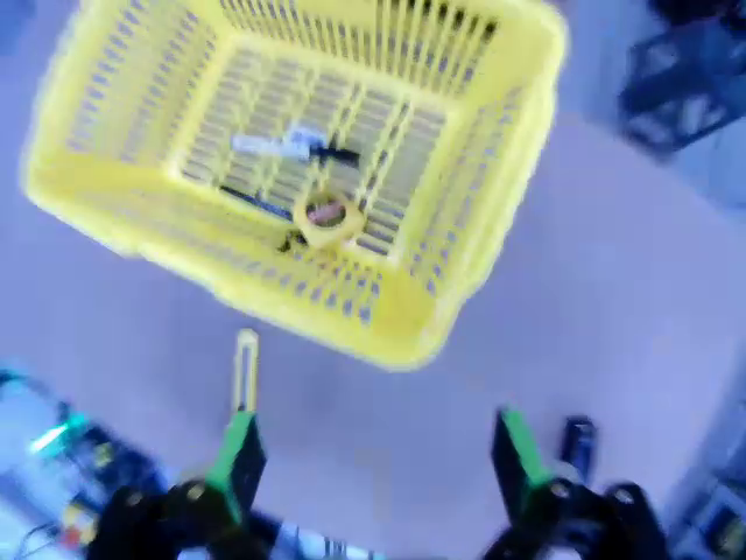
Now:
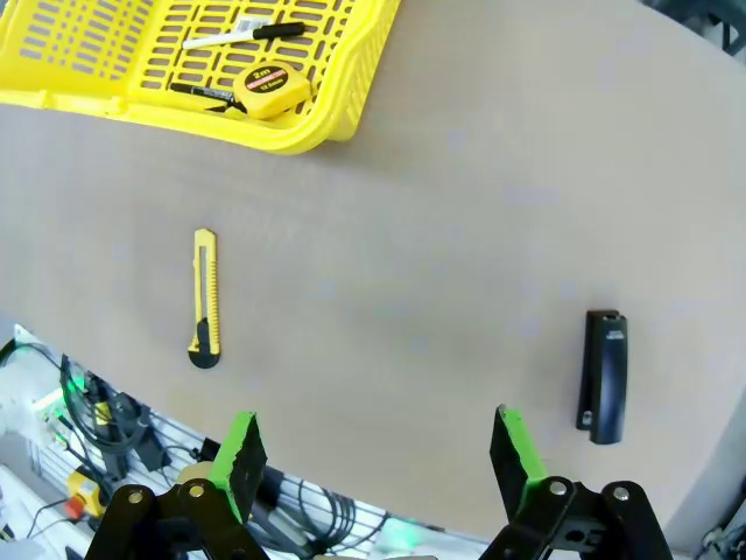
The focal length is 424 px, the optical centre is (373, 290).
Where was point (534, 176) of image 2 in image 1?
[538, 316]
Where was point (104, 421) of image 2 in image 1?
[104, 462]
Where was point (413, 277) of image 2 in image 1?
[432, 389]
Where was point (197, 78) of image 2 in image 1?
[246, 185]
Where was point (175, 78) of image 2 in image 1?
[221, 180]
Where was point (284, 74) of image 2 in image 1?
[342, 207]
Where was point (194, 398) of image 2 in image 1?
hidden
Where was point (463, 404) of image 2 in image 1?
[459, 483]
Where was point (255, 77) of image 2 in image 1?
[315, 207]
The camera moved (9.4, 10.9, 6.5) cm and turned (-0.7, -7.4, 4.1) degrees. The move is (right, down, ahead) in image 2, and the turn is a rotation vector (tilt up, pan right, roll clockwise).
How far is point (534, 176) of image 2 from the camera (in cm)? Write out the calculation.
Same point in image 1: (538, 316)
Lens distortion: too large to triangulate
Depth ≈ 34.5 cm
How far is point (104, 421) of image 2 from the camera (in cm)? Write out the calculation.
Same point in image 1: (104, 462)
Lens distortion: too large to triangulate
Depth ≈ 61.9 cm
